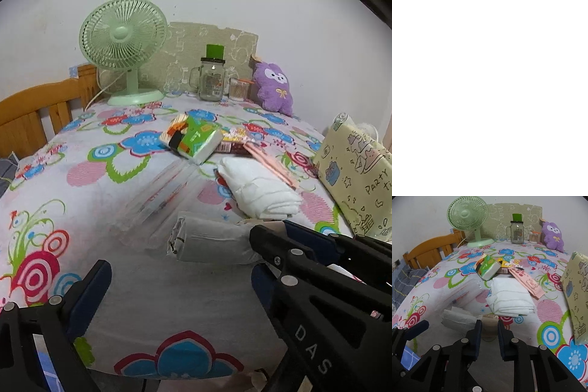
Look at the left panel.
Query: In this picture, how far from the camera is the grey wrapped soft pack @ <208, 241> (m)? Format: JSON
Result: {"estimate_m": 0.109}
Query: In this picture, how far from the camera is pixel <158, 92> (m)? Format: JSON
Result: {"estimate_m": 0.490}
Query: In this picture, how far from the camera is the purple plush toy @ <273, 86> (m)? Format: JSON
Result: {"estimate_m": 0.492}
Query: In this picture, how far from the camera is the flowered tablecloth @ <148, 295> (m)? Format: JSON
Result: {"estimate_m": 0.107}
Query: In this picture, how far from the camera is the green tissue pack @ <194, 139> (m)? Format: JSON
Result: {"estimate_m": 0.219}
